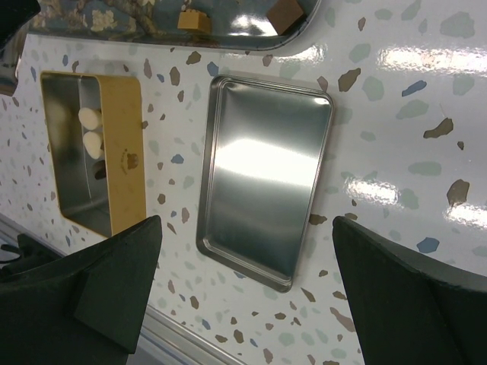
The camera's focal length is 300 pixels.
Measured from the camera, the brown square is 9 in away.
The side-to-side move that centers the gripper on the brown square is 1 in to the right.
